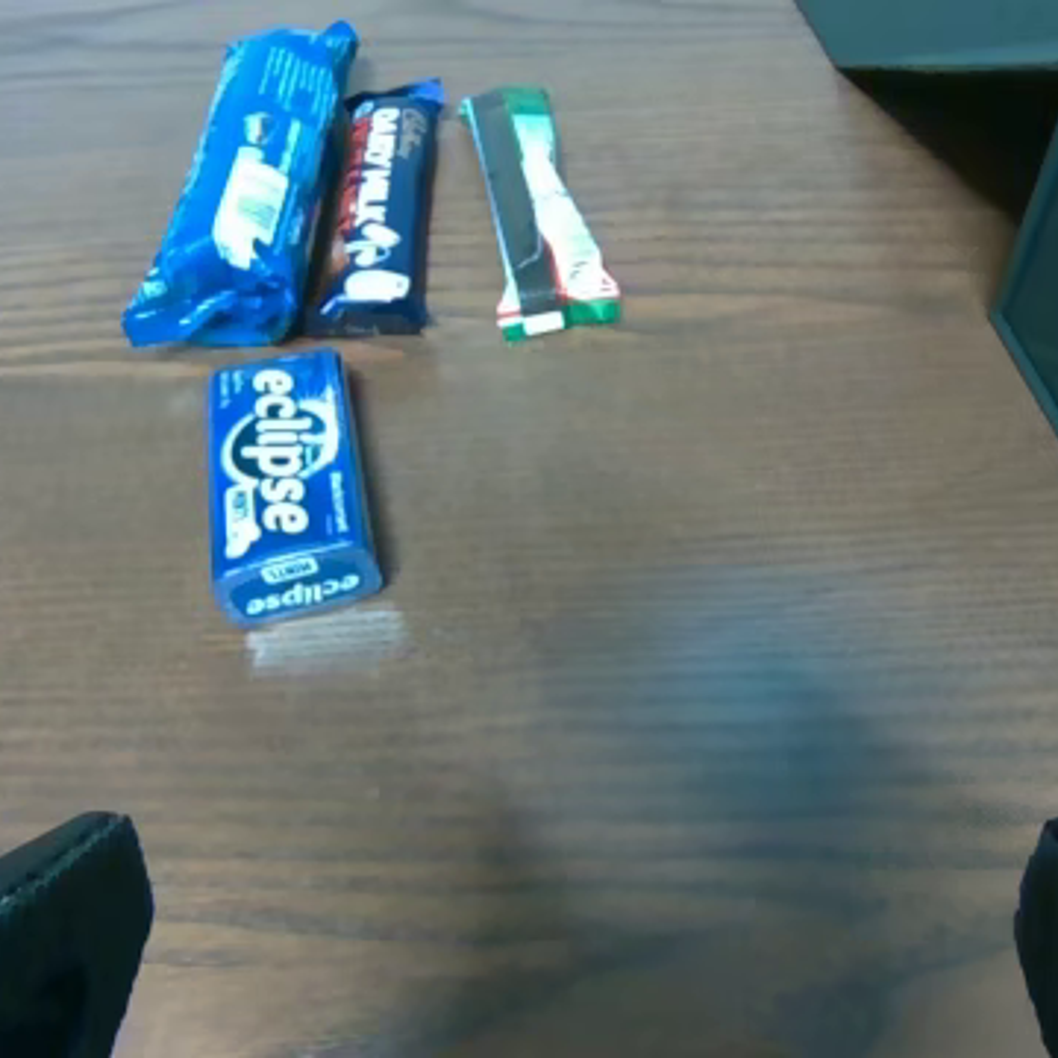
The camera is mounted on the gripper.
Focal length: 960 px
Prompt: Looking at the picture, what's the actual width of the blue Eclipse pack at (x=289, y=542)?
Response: About 1.5 inches across.

